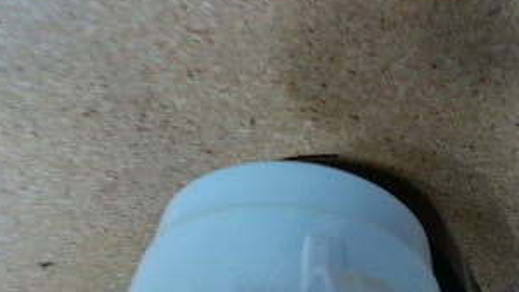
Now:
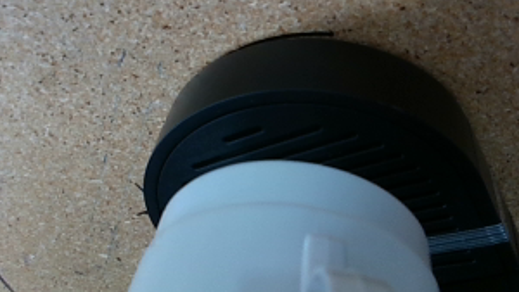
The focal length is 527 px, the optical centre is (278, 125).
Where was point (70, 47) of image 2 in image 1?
[130, 165]
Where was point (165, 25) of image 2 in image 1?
[208, 150]
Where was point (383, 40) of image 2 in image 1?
[374, 160]
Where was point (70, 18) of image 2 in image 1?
[133, 146]
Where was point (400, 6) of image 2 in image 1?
[386, 138]
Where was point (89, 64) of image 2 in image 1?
[144, 177]
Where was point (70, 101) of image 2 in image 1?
[124, 203]
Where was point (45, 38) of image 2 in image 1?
[111, 160]
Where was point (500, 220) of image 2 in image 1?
out of view
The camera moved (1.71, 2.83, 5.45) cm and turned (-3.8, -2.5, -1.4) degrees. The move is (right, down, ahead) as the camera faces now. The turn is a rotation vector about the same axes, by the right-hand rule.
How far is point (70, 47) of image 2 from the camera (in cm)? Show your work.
Same point in image 1: (130, 165)
Lens distortion: small
Corrected for the turn = (130, 165) rotated by (3.8, 2.5, 1.4) degrees = (154, 126)
Disparity in x = 154 - 70 = 84 px
Pixels from centre = 154 - 278 = -124 px
Depth = (focal length * move right - pixels from centre * move ahead) / disparity = (527 * 1.71 - (-124) * 5.45) / 84 = (901.17 - (-675.8)) / 84 = 1576.97 / 84 = 18.8 cm
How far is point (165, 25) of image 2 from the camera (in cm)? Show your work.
Same point in image 1: (208, 150)
Lens distortion: small
Corrected for the turn = (208, 150) rotated by (3.8, 2.5, 1.4) degrees = (231, 114)
Disparity in y = 114 - 25 = 89 px
Pixels from centre = 114 - 125 = -11 px
Depth = (focal length * move down - pixels from centre * move ahead) / disparity = (527 * 2.83 - (-11) * 5.45) / 89 = (1491.41 - (-59.95)) / 89 = 1551.36 / 89 = 17.4 cm
